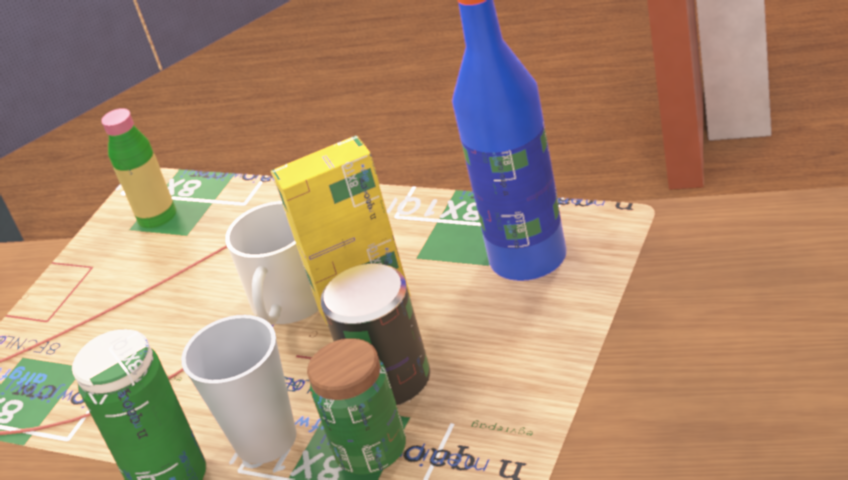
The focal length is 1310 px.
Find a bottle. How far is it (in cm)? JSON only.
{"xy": [138, 171], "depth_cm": 138.9}
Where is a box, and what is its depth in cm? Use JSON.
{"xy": [336, 213], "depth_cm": 116.8}
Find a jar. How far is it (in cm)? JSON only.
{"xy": [137, 409], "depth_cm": 103.2}
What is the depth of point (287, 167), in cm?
115.8
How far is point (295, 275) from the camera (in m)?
1.229
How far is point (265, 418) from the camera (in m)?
1.086
